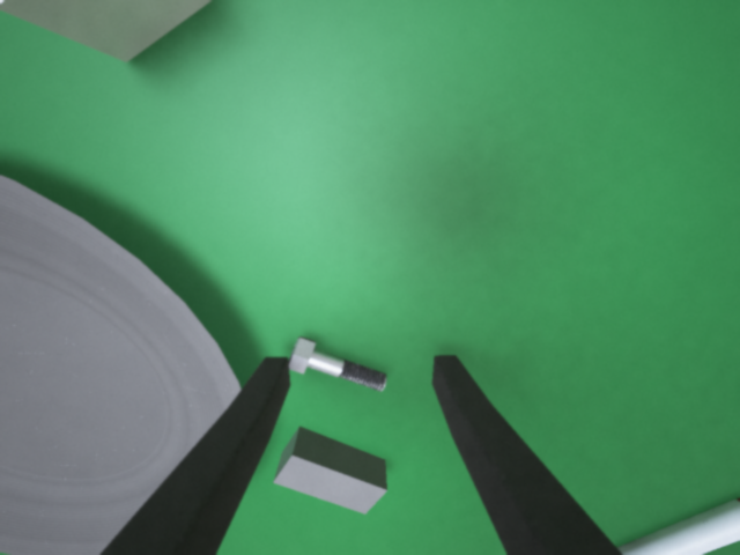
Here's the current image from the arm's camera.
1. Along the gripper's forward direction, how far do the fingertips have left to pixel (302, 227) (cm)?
0.8 cm
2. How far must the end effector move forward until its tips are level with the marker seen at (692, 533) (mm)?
16 mm
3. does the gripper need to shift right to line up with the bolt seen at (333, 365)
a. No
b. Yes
a. No
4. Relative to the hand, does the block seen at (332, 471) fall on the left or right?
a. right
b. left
b. left
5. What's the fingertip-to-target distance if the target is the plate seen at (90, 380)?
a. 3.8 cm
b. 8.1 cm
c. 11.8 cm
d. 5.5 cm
c. 11.8 cm
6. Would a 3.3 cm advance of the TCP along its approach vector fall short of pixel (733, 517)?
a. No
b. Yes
a. No
